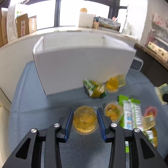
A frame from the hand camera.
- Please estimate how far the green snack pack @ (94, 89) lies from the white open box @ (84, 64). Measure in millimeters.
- Estimated: 61 millimeters.
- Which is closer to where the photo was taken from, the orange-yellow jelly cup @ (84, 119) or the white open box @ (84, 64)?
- The orange-yellow jelly cup is the nearer one.
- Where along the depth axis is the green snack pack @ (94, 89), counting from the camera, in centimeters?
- The depth is 18.5 centimeters.
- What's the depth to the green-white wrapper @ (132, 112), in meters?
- Roughly 0.160 meters from the viewpoint.
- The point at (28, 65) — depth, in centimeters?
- Roughly 30.2 centimeters from the viewpoint.
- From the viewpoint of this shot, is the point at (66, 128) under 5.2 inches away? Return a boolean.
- True
